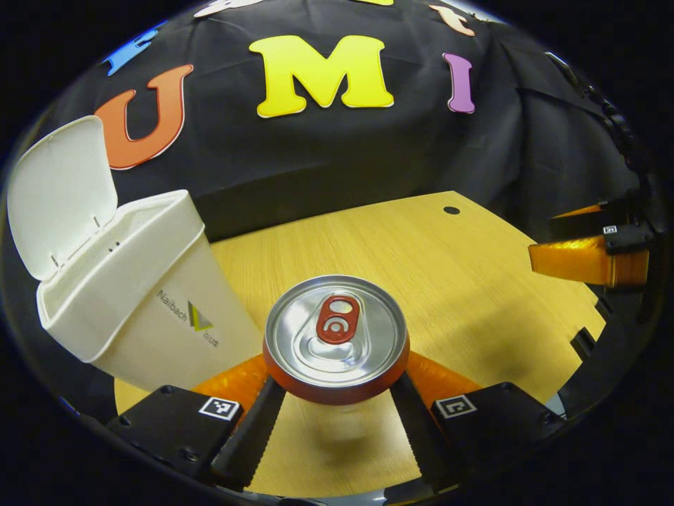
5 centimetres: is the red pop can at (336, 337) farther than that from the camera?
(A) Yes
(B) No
(A) Yes
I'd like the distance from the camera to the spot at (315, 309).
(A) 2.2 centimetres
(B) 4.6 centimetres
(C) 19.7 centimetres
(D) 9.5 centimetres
(D) 9.5 centimetres
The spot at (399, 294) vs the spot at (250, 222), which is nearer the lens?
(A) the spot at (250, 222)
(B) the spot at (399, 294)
(B) the spot at (399, 294)
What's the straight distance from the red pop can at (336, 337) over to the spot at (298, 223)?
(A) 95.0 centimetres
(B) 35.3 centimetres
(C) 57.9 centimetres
(C) 57.9 centimetres
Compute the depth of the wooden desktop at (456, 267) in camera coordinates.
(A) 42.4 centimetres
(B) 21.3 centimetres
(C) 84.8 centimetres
(A) 42.4 centimetres
